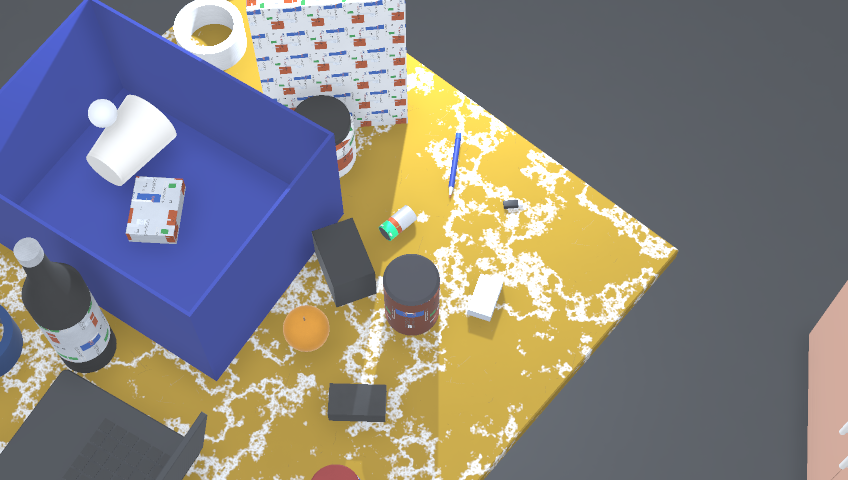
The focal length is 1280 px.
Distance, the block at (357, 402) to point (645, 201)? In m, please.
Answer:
approx. 1.27 metres
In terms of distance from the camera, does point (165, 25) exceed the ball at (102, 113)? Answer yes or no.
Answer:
yes
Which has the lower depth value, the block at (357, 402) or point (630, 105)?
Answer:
the block at (357, 402)
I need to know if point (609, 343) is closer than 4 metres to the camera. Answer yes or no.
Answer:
yes
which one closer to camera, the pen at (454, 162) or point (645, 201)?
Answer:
the pen at (454, 162)
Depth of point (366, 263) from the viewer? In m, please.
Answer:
approx. 1.71 metres
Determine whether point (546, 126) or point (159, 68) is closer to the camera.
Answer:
point (159, 68)
